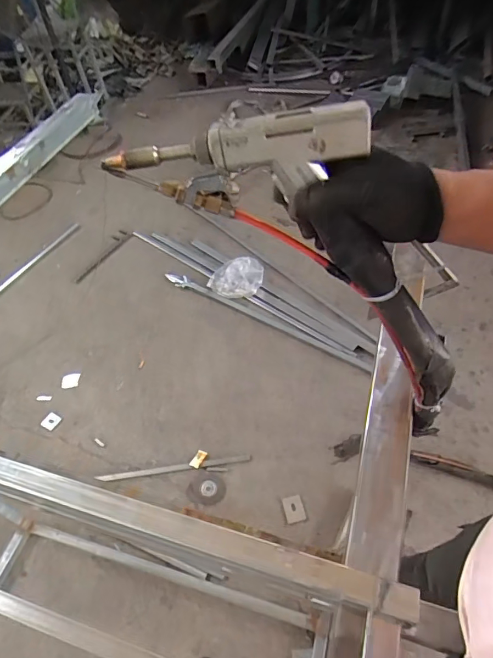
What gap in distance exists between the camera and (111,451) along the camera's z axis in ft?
5.23

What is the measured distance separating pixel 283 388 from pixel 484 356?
32.73 inches

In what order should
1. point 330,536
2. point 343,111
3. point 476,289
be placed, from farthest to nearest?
point 476,289
point 330,536
point 343,111

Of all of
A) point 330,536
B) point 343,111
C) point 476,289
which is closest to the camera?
point 343,111

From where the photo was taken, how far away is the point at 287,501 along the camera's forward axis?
4.730ft

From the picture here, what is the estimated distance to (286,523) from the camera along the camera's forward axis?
1409mm

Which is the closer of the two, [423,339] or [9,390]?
[423,339]

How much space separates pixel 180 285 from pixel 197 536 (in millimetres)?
1718

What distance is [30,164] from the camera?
121.5 cm

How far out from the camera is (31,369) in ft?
6.14

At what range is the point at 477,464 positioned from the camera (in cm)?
144.2

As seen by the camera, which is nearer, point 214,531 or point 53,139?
point 214,531

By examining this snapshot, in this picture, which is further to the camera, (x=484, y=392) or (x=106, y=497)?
(x=484, y=392)

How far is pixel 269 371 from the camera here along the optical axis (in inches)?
69.67

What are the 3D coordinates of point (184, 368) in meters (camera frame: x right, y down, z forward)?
(-0.264, 0.166, 1.832)

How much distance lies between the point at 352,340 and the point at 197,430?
0.73m

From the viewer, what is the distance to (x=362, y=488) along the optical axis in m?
0.55

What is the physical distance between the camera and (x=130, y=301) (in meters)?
2.08

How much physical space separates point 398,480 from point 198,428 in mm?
1192

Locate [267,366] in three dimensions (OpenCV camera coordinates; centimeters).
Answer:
(8.7, 15.3, 178.4)

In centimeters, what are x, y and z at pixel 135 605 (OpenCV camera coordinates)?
(-32.9, 82.1, 128.6)

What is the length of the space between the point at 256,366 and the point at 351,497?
2.044ft

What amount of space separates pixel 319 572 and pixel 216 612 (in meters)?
1.01
